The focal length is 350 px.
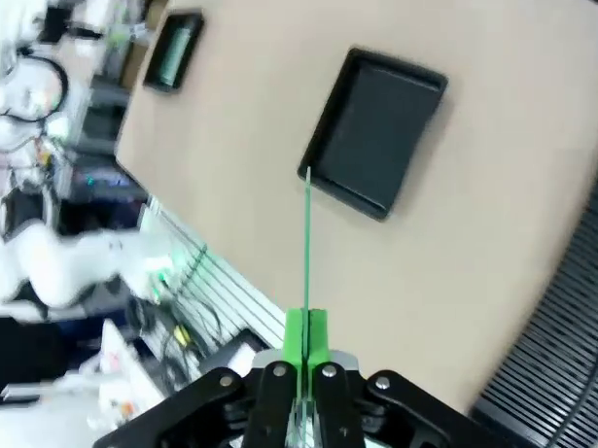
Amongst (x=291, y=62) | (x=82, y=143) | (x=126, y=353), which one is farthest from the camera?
(x=82, y=143)

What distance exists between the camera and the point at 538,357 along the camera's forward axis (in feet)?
0.963

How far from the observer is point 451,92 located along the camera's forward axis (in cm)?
37.1

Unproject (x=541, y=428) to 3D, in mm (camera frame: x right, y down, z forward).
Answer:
(279, 231, 278)

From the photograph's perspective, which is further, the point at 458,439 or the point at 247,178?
the point at 247,178

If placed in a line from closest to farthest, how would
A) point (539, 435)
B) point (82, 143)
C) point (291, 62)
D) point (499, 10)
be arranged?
point (539, 435) < point (499, 10) < point (291, 62) < point (82, 143)

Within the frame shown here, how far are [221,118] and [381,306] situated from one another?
41.5 centimetres

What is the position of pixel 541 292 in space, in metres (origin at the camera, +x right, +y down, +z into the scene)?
(0.268, 0.073, 0.315)

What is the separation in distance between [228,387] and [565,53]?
0.457 meters

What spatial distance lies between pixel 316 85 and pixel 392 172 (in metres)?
0.176

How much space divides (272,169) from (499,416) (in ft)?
1.511

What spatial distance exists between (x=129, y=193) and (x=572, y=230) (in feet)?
6.964

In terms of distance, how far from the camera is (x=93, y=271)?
71.1 centimetres

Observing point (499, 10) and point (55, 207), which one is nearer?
point (499, 10)

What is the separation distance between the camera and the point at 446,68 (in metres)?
0.373

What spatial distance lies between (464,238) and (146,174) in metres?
0.662

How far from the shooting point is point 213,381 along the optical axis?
94 mm

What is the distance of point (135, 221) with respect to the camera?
2.486 meters

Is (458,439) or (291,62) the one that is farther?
(291,62)

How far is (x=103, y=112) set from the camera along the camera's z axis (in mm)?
2047

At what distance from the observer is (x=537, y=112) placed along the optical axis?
1.030 feet

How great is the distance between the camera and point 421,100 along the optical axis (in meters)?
0.393

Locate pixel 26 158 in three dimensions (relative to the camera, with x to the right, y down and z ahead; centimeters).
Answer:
(-189.4, -47.2, 186.8)
